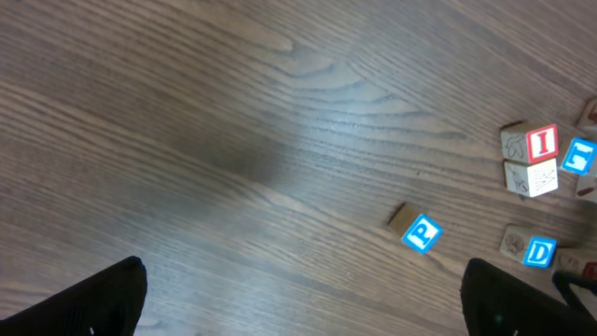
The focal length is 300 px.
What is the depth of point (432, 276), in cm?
32.2
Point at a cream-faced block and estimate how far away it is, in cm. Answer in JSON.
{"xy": [532, 180], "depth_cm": 27.9}
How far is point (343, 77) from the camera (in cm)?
26.5
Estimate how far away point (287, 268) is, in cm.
29.5
